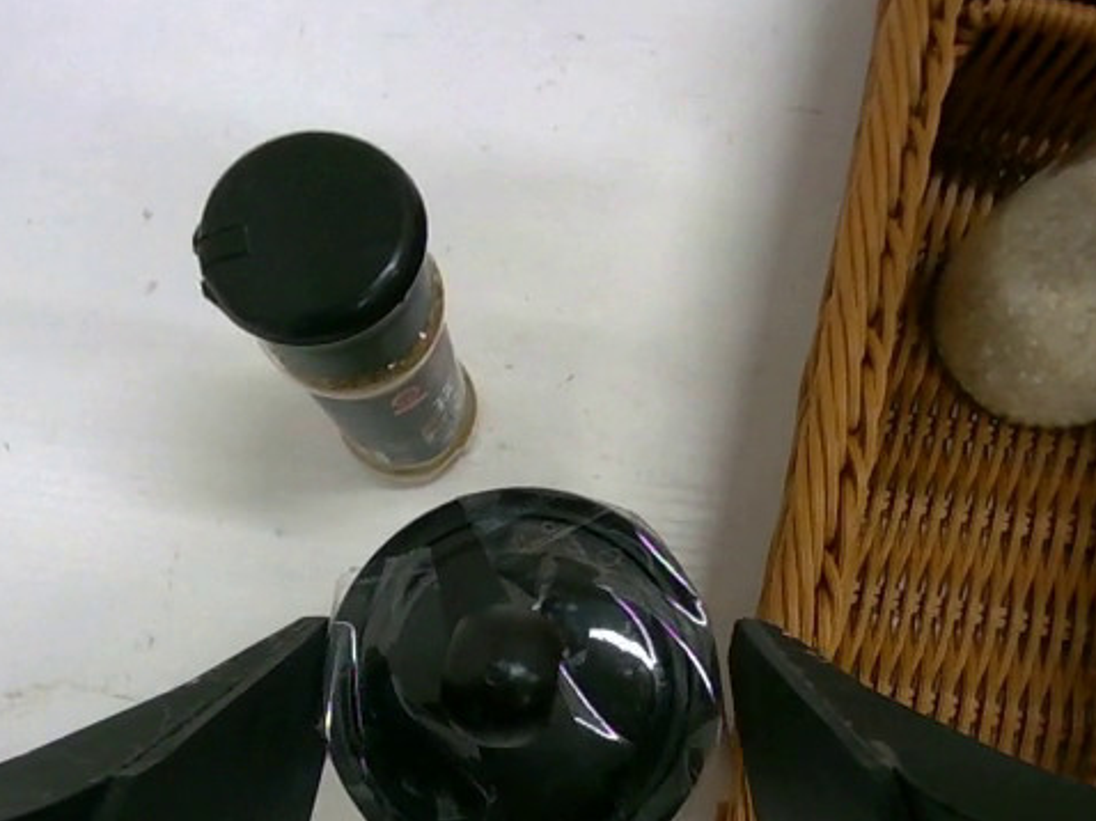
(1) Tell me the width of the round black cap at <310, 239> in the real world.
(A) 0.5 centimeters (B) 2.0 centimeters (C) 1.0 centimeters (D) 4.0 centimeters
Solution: (D) 4.0 centimeters
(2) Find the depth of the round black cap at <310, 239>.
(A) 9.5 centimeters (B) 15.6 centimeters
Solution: (B) 15.6 centimeters
